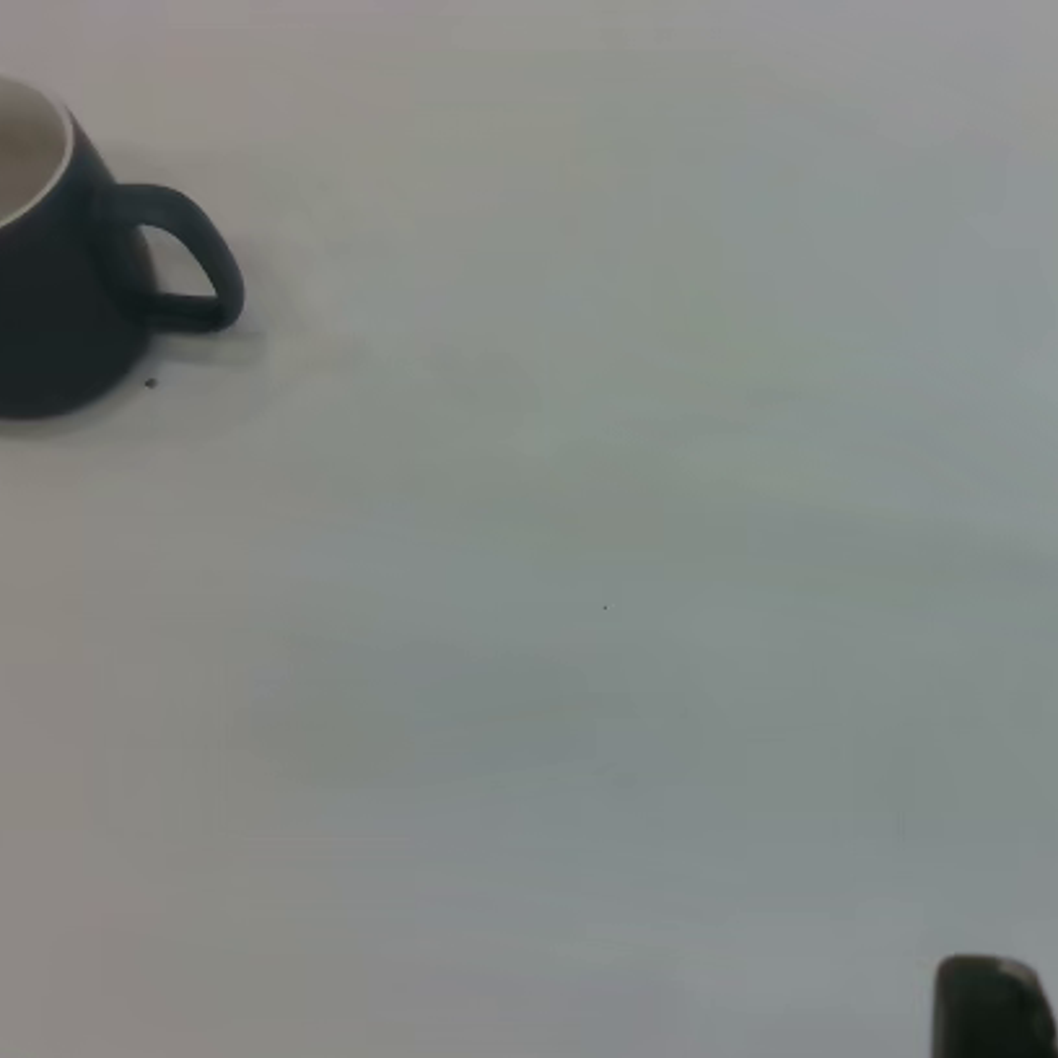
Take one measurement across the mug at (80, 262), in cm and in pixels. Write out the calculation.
Physical size ~ 9.7 cm
Opposite edges: (80, 128), (80, 405)
Size in pixels = 405 - 128 = 277 px
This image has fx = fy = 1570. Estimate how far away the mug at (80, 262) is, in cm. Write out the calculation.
Depth = focal length * physical size / size in pixels = 1570 * 9.7 / 277 = 55.0 cm
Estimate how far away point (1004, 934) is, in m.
0.477
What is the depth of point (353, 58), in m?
0.657
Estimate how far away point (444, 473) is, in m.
0.557
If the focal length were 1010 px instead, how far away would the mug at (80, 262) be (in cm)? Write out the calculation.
Depth = focal length * physical size / size in pixels = 1010 * 9.7 / 277 = 35.4 cm
